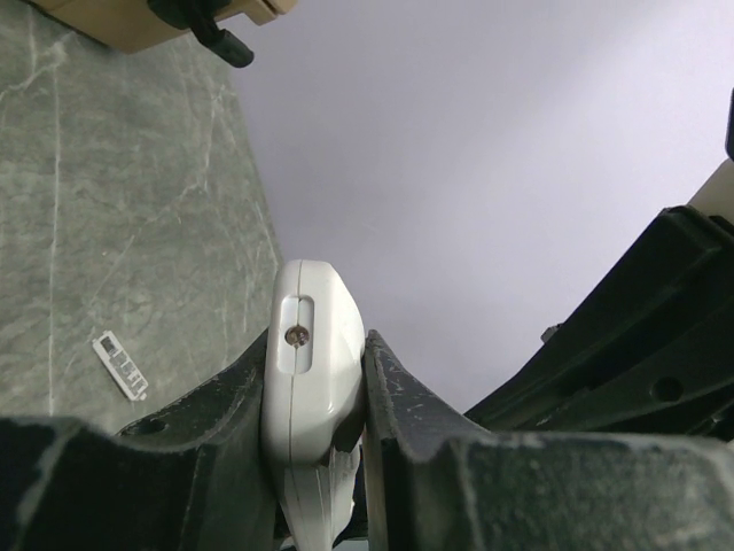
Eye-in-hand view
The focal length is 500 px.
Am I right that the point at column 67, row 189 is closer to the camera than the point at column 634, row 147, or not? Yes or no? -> yes
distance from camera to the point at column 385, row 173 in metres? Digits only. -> 0.773
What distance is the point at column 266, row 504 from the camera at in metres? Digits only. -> 0.099
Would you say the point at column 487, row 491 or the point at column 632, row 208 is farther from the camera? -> point at column 632, row 208
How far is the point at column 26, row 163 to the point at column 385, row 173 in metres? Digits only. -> 0.512
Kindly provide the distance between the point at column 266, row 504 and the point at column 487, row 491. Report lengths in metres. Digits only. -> 0.078
